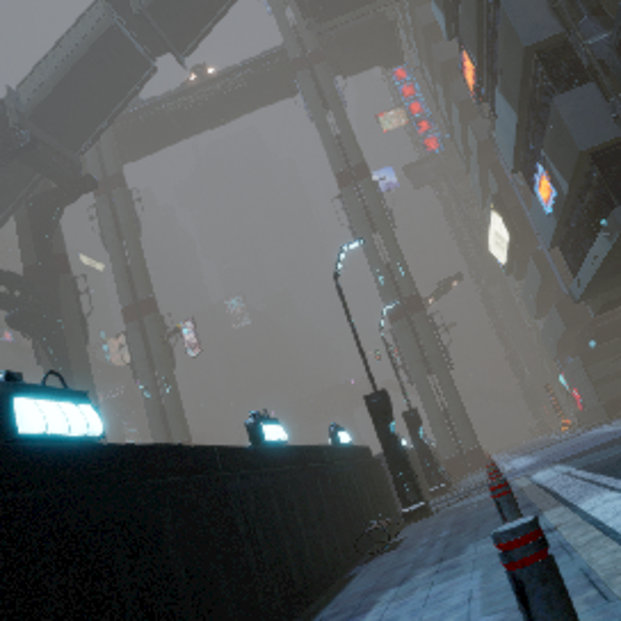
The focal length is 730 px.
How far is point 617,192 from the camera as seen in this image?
16132 millimetres

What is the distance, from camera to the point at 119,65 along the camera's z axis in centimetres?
3414

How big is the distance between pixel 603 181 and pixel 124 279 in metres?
36.2

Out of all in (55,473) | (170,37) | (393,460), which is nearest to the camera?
(55,473)

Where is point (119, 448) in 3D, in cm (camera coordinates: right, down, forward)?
(-155, 107, 641)

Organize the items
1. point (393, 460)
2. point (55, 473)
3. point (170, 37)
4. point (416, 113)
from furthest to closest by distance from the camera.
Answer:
point (416, 113) > point (170, 37) > point (393, 460) > point (55, 473)

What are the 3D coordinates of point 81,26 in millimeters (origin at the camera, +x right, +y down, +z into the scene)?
(-10493, -13112, 32280)

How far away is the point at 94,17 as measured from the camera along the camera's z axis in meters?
32.3

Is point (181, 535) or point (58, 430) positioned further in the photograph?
point (181, 535)

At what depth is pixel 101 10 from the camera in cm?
3225

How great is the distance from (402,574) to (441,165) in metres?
67.3

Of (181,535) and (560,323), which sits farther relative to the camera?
(560,323)

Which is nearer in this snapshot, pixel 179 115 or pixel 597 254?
pixel 597 254

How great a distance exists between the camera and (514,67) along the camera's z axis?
725 inches

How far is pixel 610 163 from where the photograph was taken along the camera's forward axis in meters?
16.3

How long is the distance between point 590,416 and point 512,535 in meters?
44.1

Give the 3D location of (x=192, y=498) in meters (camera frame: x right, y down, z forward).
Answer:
(-1.05, 1.64, 7.13)

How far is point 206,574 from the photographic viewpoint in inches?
271

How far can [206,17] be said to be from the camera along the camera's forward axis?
35.2m

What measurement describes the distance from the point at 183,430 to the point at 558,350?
23.5 metres

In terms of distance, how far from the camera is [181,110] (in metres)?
51.2

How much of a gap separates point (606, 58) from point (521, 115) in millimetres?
5729

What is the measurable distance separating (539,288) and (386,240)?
9.58 metres
